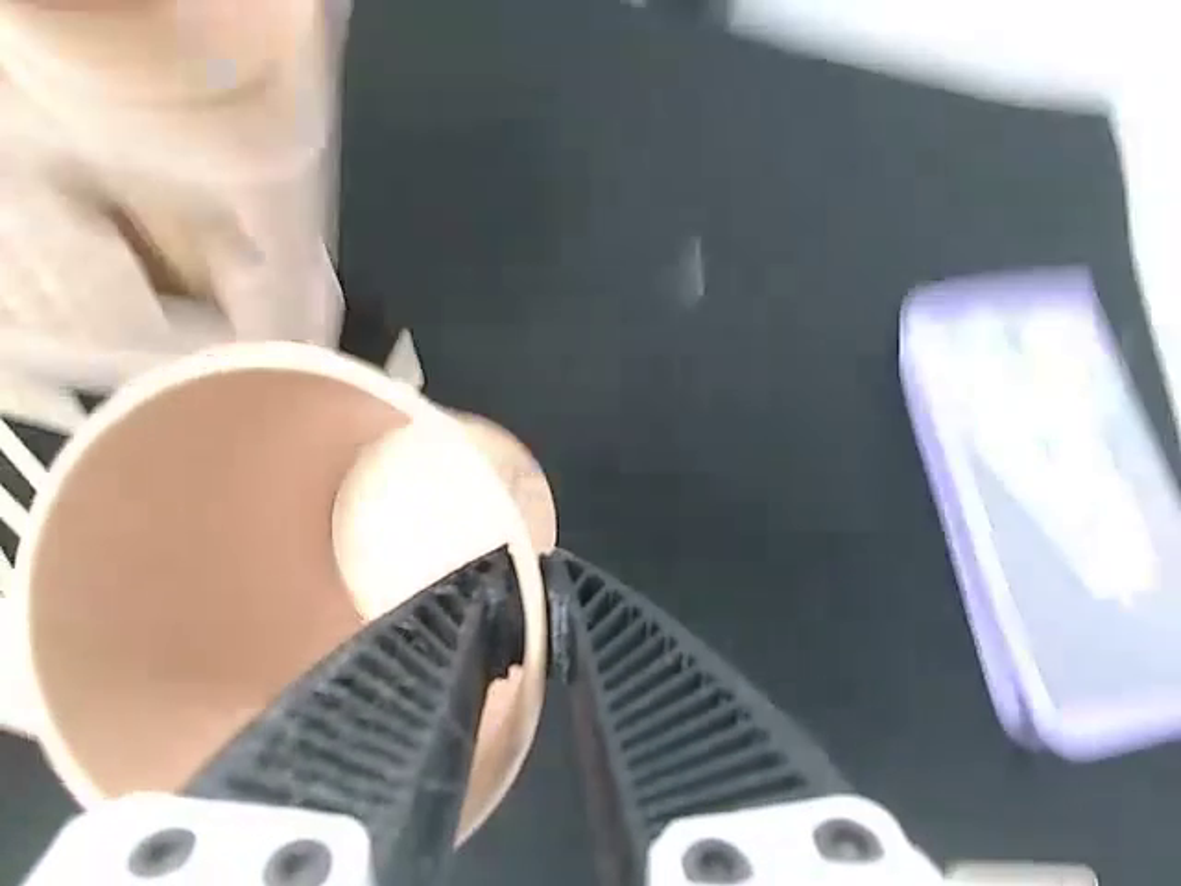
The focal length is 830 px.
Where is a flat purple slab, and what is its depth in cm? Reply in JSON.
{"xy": [1043, 510], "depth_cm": 40.7}
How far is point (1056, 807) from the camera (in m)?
0.369
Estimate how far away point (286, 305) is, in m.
0.289
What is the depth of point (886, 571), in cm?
38.2
